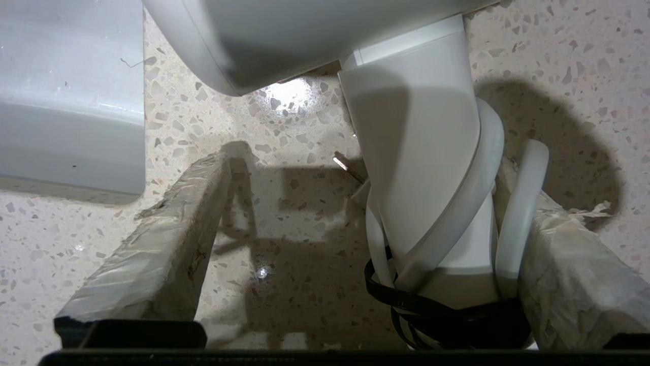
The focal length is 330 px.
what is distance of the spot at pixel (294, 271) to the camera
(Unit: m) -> 0.158 m.
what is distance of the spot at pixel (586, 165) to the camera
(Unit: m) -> 0.150 m.
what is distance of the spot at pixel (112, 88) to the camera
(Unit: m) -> 0.225 m.
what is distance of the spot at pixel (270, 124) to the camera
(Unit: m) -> 0.142 m.
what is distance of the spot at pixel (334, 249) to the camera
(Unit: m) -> 0.157 m.
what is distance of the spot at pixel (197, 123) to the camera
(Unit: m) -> 0.141 m.
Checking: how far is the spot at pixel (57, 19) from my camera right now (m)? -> 0.230 m.
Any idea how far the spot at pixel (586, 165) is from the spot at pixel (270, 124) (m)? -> 0.145 m.
